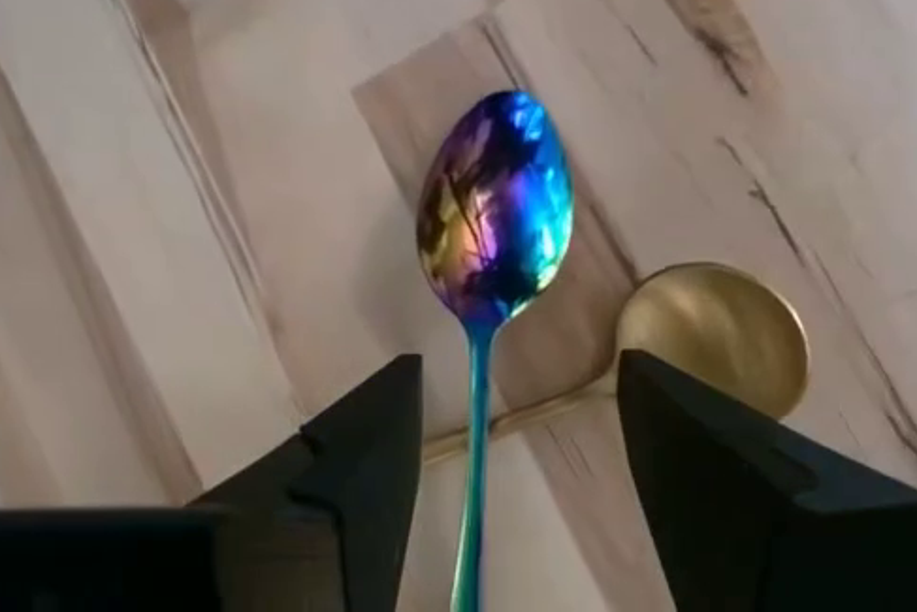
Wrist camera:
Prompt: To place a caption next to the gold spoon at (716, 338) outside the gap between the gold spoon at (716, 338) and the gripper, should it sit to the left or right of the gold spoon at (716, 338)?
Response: right

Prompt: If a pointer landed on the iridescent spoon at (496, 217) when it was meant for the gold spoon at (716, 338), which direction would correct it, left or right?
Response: right

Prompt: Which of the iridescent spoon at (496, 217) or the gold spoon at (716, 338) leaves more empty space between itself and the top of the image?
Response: the gold spoon

